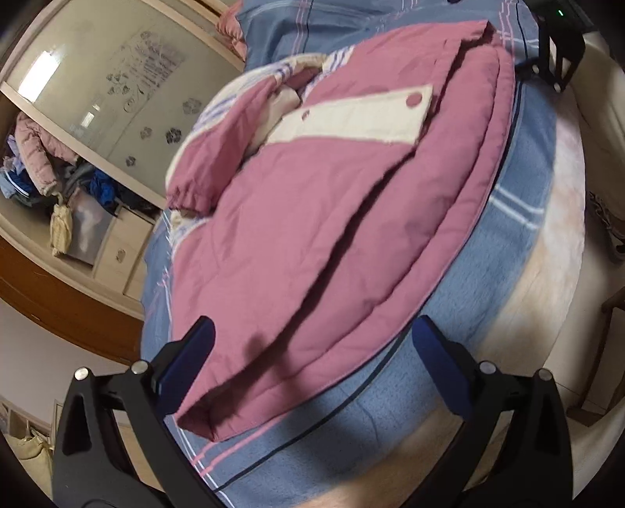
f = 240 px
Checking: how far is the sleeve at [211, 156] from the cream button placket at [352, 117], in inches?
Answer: Approximately 8.7 in.
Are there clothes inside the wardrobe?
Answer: Yes, there are clothes piled inside the wardrobe.
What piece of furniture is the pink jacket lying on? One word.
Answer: Bed
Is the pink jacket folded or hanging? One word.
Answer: Folded
